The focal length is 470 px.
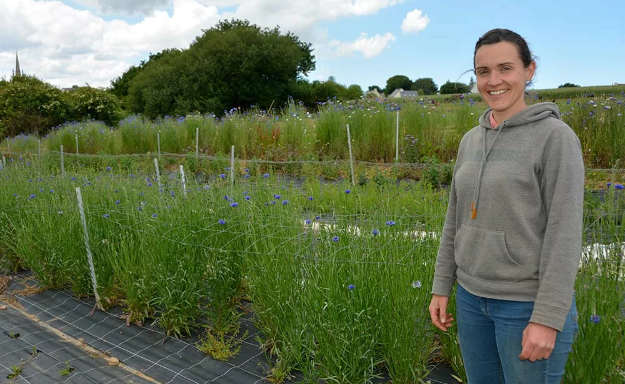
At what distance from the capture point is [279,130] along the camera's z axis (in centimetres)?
895

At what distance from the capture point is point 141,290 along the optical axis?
10.5ft

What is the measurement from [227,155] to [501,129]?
805cm

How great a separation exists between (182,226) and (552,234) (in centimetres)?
244

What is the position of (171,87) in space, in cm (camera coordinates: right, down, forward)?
(-704, -525, 2359)

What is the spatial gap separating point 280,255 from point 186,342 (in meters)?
0.91

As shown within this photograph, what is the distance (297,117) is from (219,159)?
249 cm

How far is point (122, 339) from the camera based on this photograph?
314cm

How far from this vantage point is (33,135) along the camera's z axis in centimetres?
1545

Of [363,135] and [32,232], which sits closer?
[32,232]

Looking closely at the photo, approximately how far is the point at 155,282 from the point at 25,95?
65.9 ft

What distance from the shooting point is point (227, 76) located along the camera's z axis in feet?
79.9

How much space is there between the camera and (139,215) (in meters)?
3.60

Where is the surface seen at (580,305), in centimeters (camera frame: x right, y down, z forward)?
(115, 48, 202)

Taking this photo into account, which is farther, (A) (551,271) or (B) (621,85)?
(B) (621,85)

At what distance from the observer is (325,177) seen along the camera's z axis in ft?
23.6

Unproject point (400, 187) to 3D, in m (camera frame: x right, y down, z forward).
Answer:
(0.90, -0.04, 4.80)

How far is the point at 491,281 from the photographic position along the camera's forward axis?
1.38m

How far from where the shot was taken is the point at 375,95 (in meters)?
11.5

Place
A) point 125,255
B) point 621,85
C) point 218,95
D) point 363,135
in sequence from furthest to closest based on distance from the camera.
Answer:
1. point 218,95
2. point 621,85
3. point 363,135
4. point 125,255

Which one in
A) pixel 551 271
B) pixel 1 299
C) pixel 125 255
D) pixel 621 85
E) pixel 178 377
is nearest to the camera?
pixel 551 271

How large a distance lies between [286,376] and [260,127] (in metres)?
7.07

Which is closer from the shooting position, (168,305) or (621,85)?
(168,305)
